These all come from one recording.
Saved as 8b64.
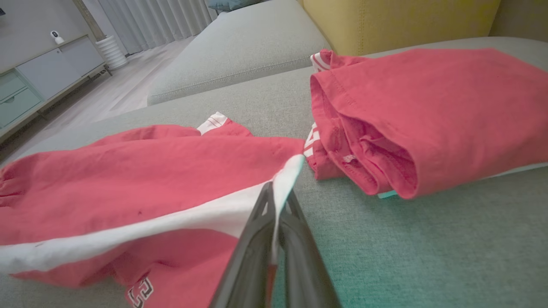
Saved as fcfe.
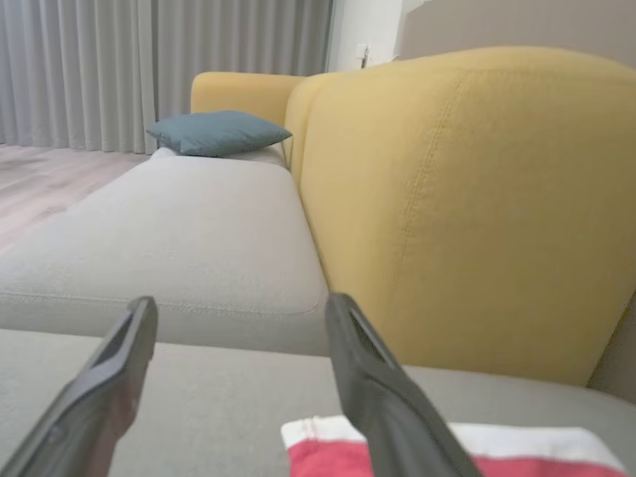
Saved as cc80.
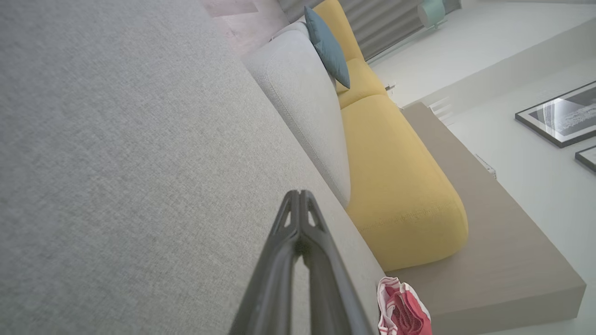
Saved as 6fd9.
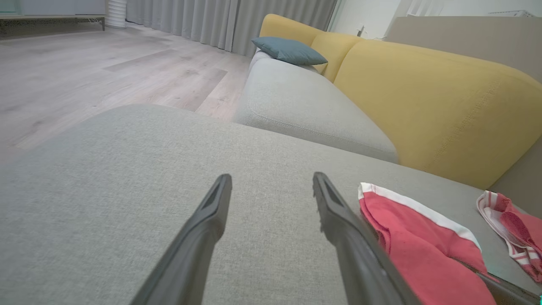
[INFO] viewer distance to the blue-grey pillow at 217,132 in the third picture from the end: 164 centimetres.
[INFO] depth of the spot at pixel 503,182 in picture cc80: 124 centimetres.
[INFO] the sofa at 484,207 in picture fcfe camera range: 49 centimetres.
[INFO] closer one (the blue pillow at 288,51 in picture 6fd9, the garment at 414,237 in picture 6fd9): The garment.
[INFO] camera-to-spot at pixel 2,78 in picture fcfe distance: 327 centimetres.
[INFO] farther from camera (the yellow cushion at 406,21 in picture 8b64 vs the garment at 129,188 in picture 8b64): The yellow cushion.
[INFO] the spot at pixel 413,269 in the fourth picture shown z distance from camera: 19 centimetres.
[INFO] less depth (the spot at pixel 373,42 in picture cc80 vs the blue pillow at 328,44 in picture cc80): The blue pillow at 328,44 in picture cc80.
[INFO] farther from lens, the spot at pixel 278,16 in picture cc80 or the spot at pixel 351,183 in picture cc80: The spot at pixel 278,16 in picture cc80.
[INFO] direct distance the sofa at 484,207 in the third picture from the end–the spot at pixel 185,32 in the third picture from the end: 356 centimetres.
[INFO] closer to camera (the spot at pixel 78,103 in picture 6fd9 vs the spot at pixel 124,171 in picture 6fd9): The spot at pixel 124,171 in picture 6fd9.
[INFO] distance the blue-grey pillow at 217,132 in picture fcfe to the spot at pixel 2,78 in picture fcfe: 298 centimetres.
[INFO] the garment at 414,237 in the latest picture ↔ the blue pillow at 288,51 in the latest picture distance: 163 centimetres.
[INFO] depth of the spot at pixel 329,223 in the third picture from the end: 83 centimetres.
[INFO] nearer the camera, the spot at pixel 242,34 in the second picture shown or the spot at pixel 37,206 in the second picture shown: The spot at pixel 37,206 in the second picture shown.
